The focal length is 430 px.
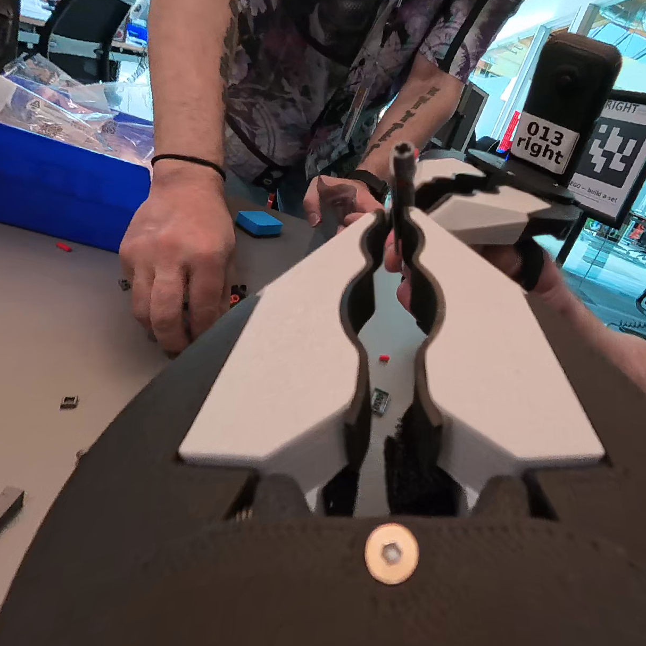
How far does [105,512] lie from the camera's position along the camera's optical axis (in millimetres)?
67

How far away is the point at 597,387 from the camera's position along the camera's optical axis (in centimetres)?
6.9

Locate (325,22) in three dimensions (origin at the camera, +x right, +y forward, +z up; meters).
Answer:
(0.006, 0.579, 0.447)

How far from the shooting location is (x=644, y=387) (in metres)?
0.36

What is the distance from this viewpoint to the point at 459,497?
0.29 m

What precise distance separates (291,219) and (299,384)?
69.5 centimetres

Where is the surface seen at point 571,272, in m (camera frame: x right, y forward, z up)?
(2.630, 4.082, 0.543)

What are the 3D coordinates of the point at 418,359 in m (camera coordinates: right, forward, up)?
(0.019, 0.079, -0.006)

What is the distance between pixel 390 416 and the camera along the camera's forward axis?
1.255 feet

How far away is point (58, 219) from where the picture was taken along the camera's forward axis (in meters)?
0.46

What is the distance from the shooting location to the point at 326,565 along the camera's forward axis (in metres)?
0.05

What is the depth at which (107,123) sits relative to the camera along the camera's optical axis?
528mm

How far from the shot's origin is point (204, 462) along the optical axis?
0.232 ft

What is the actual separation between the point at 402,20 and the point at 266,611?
28.16 inches

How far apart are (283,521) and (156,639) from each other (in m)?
0.01

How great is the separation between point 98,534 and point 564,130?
0.912 ft

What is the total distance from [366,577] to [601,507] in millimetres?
32
